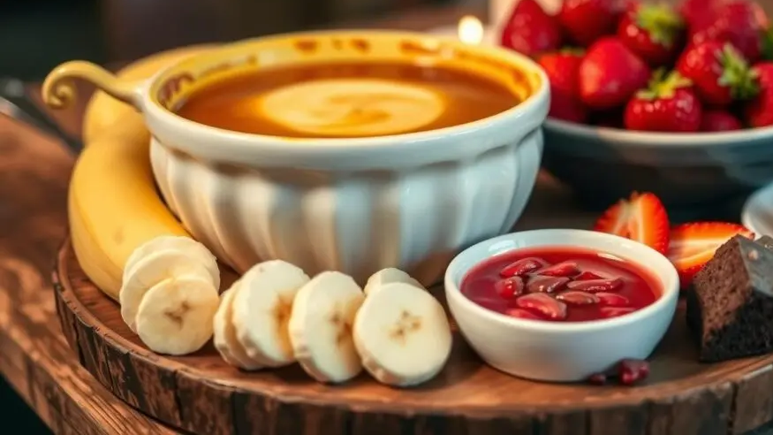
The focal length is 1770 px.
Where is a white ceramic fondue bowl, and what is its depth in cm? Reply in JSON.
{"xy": [337, 176], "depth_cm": 72.4}
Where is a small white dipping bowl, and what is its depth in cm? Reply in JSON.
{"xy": [561, 336], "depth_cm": 67.4}
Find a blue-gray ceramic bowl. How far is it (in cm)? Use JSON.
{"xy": [684, 158], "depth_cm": 81.5}
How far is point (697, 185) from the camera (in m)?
0.828
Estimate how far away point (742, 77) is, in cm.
83.2
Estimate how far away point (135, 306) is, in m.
0.719
